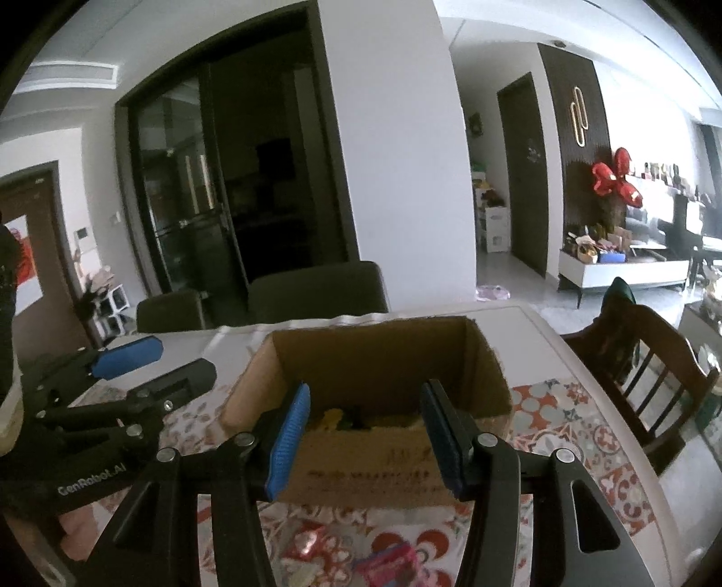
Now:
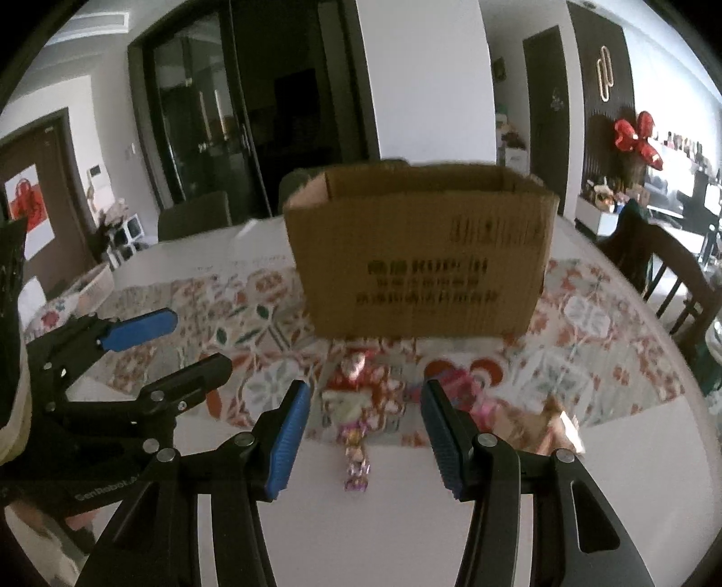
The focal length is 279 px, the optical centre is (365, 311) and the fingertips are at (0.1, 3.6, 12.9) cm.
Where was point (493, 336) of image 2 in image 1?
[445, 506]
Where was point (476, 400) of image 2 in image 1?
[415, 575]
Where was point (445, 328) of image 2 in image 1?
[396, 503]
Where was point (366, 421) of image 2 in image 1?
[318, 585]
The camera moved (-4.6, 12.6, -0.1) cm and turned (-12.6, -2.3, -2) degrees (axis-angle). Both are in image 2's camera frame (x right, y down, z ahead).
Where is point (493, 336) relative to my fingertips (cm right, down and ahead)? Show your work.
Match in image 1: (445, 506)
Lens distortion: too large to triangulate
Depth by eye ~ 26.9 cm
Right of the camera ~ 13.4 cm
Down from the camera ~ 2.6 cm
Offset = (right, down, depth) - fingertips = (13.4, 2.6, 26.9) - (0.1, 3.6, 12.9) = (13.3, -1.0, 14.0) cm
Would the fingertips close on that exact spot? no
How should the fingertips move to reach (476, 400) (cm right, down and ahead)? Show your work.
Match in image 1: (415, 575)
Lens distortion: too large to triangulate
Depth by eye ~ 20.1 cm
Right of the camera ~ 8.8 cm
Down from the camera ~ 7.1 cm
Offset = (right, down, depth) - fingertips = (8.8, 7.1, 20.1) - (0.1, 3.6, 12.9) = (8.7, 3.5, 7.2) cm
Would the fingertips close on that exact spot? no
